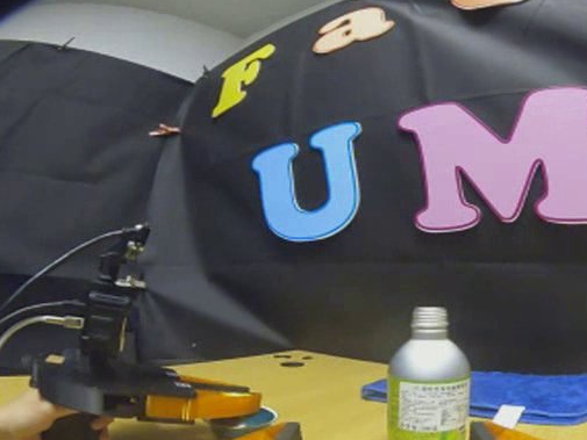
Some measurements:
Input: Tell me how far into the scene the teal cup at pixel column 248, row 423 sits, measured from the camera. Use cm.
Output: About 29.0 centimetres
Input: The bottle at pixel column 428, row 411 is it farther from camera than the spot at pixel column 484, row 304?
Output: No
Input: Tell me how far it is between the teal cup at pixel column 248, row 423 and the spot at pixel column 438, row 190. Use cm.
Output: About 53.1 centimetres
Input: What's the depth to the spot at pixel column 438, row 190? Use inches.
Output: About 23.9 inches
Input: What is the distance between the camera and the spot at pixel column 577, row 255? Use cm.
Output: About 43.5 centimetres
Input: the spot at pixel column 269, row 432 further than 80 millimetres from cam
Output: Yes
